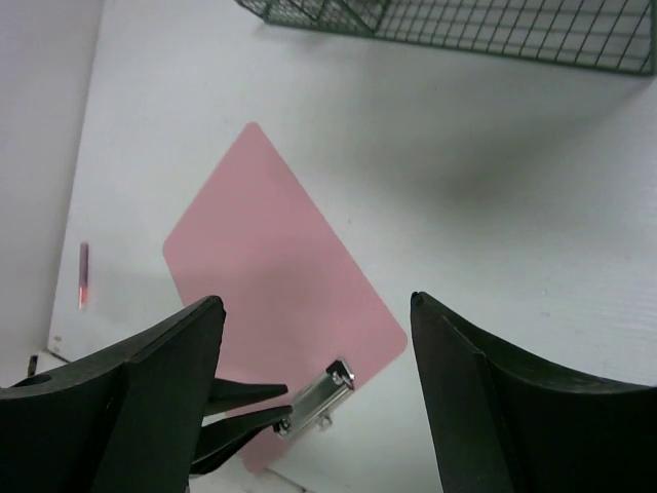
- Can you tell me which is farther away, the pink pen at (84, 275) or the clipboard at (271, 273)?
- The pink pen
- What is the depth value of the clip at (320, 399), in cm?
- ~35.1 centimetres
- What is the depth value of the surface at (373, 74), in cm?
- ~36.2 centimetres
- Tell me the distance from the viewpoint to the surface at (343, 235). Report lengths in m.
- ~0.360 metres
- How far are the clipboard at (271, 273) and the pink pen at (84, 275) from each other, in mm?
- ~439 millimetres
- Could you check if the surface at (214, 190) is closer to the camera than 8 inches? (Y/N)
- N
